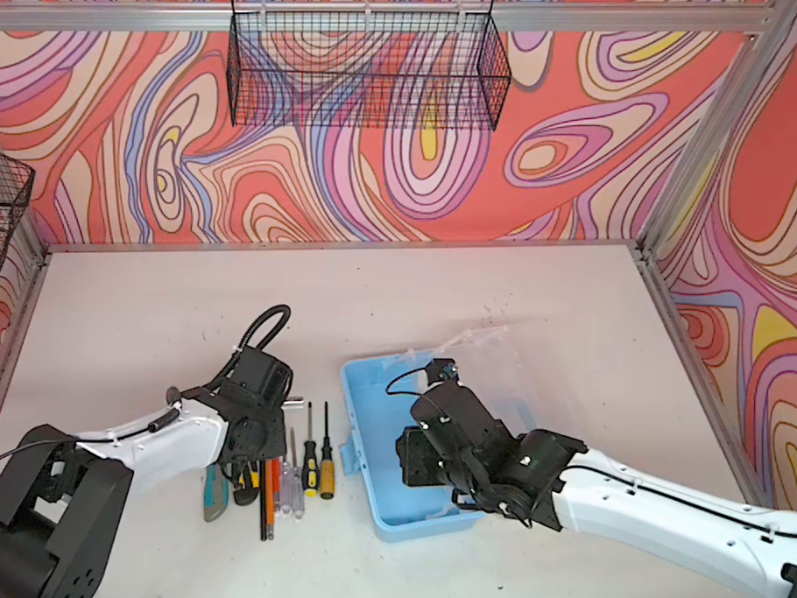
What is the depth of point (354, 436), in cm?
90.1
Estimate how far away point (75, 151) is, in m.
1.121
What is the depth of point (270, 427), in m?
0.862
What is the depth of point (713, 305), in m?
1.093
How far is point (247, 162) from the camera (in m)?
1.140
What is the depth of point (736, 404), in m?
1.030
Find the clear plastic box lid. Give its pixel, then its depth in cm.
(502, 366), 95.8 cm
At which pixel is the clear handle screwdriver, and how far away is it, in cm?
(292, 479), 92.5 cm
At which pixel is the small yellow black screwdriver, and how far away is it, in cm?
(310, 447), 95.7 cm
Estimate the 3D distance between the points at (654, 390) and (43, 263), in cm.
111.8
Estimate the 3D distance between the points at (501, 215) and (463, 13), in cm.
44.0
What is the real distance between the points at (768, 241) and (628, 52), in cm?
35.4
